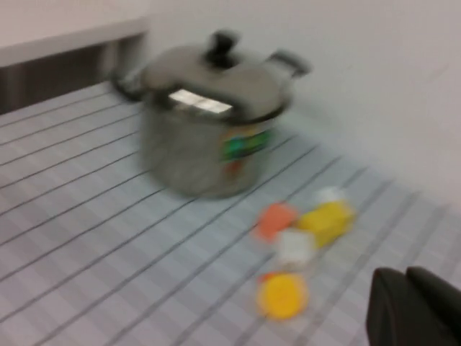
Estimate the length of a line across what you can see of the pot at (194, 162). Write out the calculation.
Actual size ≈ 21.9 cm
Opposite edges: (199, 46), (252, 185)
Size in the image = sqrt((252 - 199)^2 + (185 - 46)^2) = 149 px
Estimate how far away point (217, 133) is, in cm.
54.2
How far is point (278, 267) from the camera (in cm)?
53.5
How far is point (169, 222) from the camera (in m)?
0.557
